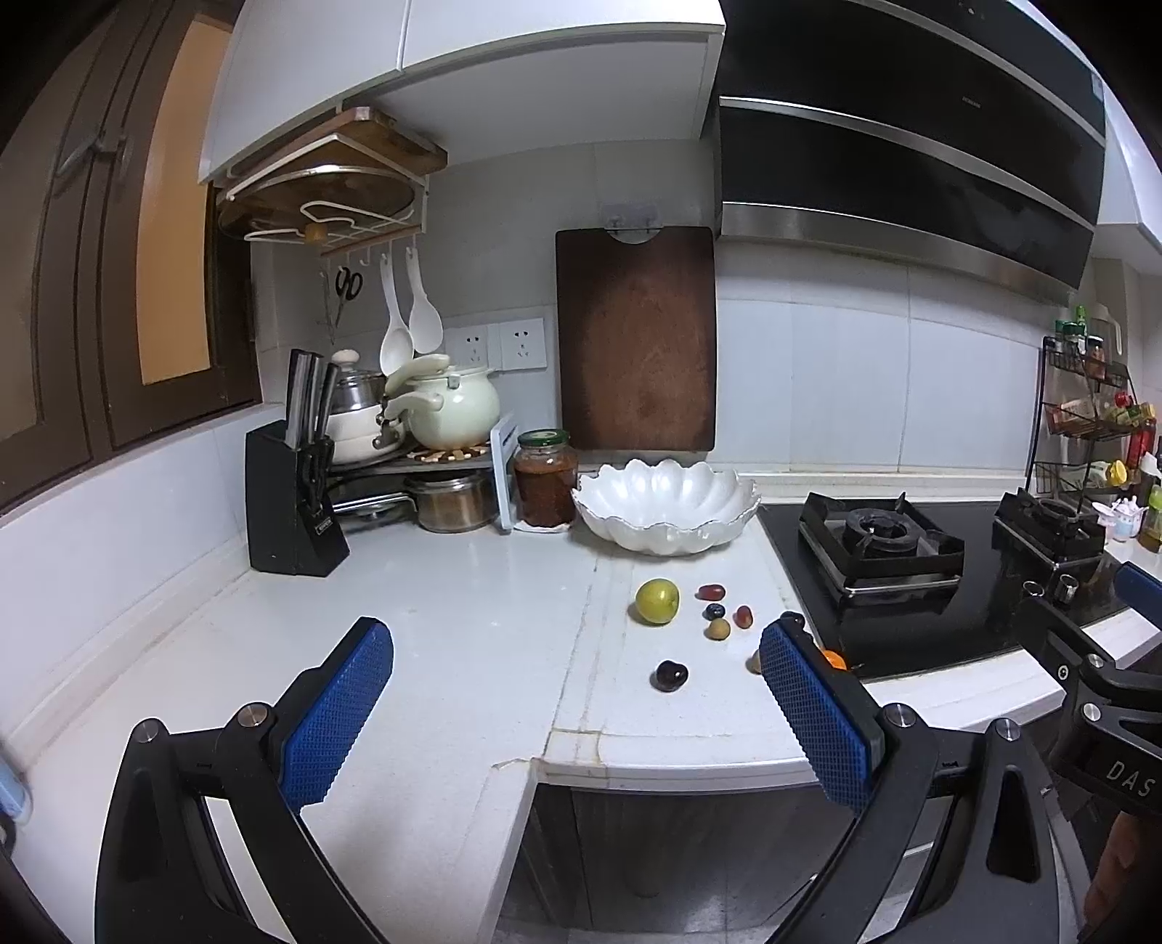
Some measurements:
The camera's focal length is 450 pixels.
Q1. How much is the width of the jar at pixel column 546, row 460?
A1. ~9.5 cm

Q2. From the camera's point of view, which is nearer: the white scalloped bowl or the knife block?
A2. the knife block

Q3. How far into the scene is the jar at pixel column 546, row 460, counting from the camera?
A3. ~67.8 cm

Q4. what length is the jar at pixel column 546, row 460
A4. ~15.5 cm

